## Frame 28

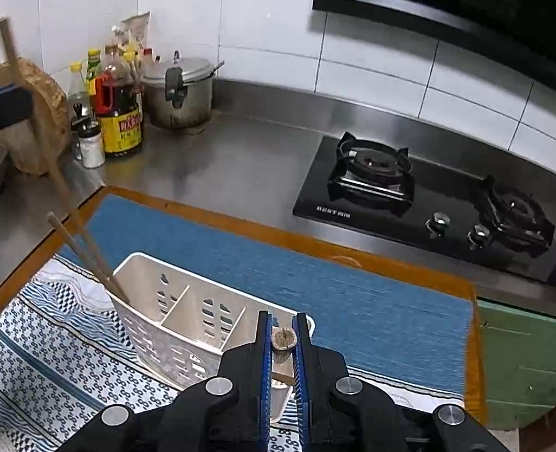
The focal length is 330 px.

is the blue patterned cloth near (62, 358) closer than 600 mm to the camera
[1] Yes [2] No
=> [1] Yes
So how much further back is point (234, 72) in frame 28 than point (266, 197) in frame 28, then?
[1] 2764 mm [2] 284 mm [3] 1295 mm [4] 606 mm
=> [2] 284 mm
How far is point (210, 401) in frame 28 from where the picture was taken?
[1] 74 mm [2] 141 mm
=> [1] 74 mm
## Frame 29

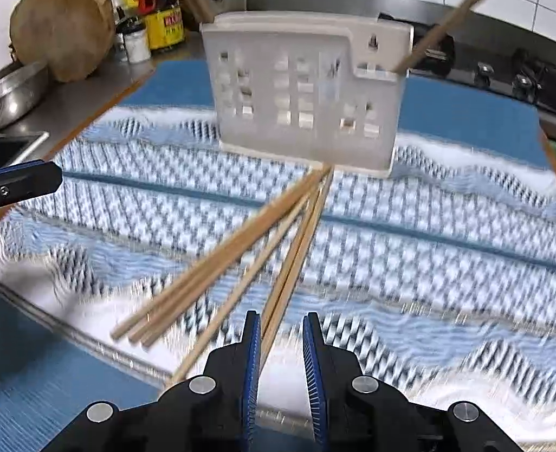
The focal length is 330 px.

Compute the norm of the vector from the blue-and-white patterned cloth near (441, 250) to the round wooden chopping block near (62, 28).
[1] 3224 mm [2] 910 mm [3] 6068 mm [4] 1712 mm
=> [2] 910 mm
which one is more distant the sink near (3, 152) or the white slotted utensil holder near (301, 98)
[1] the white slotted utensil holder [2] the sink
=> [2] the sink
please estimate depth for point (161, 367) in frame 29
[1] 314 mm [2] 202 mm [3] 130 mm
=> [2] 202 mm
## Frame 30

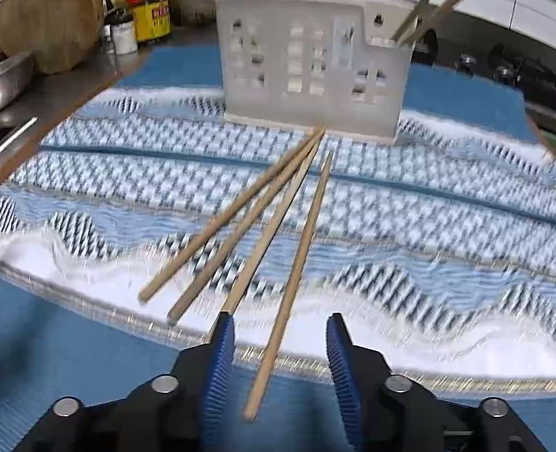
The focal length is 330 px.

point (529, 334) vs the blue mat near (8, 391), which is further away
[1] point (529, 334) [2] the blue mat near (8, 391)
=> [1] point (529, 334)
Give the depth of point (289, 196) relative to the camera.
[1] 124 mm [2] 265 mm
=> [2] 265 mm
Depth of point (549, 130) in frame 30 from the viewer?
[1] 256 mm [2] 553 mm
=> [2] 553 mm
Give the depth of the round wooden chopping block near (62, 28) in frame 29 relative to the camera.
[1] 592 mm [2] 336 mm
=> [1] 592 mm
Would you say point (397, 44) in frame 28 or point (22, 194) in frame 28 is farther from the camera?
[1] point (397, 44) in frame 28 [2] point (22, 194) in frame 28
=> [1] point (397, 44) in frame 28
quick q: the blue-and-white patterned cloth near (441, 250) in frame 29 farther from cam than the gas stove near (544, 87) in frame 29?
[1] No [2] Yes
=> [1] No
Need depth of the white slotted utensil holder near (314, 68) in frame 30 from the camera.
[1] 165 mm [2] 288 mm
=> [2] 288 mm
